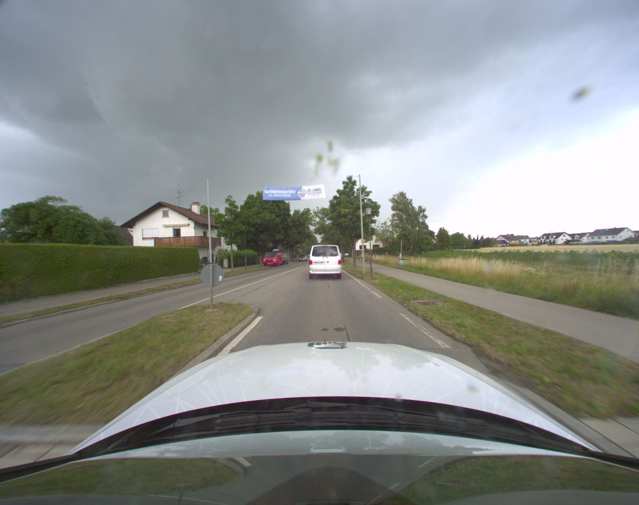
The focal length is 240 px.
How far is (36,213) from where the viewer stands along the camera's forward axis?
1466 centimetres

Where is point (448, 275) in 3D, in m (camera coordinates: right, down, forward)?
(7.15, 1.39, 13.74)

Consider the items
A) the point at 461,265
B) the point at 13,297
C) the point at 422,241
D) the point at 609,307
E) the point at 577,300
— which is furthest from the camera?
the point at 422,241

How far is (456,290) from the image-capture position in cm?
922

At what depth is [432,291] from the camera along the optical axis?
28.8 feet

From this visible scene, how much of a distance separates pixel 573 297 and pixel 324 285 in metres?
8.37

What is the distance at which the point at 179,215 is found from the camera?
100ft

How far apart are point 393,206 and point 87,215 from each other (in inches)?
2341

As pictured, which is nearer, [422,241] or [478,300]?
[478,300]

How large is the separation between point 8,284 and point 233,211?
45.9 ft

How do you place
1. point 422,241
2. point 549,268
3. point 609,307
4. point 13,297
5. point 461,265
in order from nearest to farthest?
1. point 609,307
2. point 13,297
3. point 461,265
4. point 549,268
5. point 422,241

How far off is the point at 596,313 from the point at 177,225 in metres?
35.4

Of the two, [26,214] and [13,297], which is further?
[26,214]

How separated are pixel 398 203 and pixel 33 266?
6436 centimetres

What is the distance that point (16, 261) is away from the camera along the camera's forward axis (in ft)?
27.4

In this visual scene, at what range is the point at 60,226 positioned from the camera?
15.2 meters

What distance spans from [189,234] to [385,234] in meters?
47.6

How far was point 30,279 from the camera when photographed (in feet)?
29.0

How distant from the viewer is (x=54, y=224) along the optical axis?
15.1 metres

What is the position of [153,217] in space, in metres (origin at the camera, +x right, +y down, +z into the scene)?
(-21.78, -4.22, 30.61)

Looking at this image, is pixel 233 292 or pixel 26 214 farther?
pixel 26 214

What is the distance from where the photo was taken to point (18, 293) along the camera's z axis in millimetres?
8661

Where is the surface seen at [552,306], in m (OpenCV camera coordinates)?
(6.18, 1.49, 6.47)
